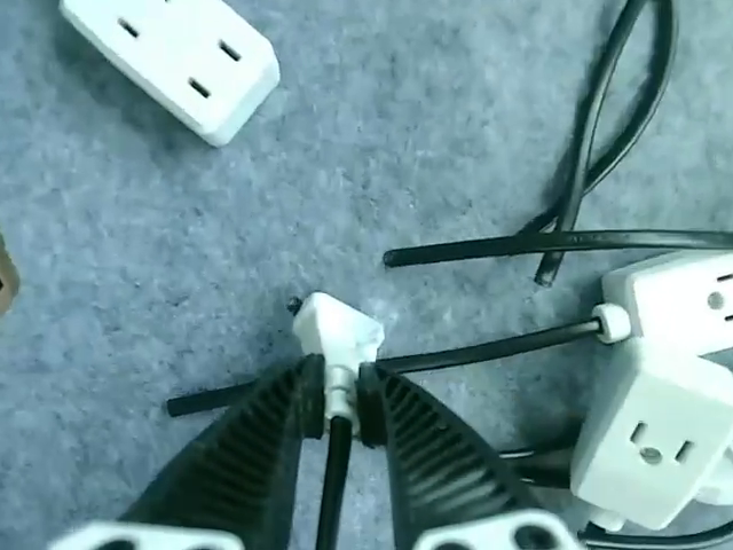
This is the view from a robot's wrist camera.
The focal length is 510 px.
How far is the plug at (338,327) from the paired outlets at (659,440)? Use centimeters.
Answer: 9.2 centimeters.
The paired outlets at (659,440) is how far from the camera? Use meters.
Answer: 0.140 meters.
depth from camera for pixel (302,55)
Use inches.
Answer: 6.1 inches.
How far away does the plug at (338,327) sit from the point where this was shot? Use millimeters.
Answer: 139 millimeters.
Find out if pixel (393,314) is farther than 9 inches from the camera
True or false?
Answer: False.
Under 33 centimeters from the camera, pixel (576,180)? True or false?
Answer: True.
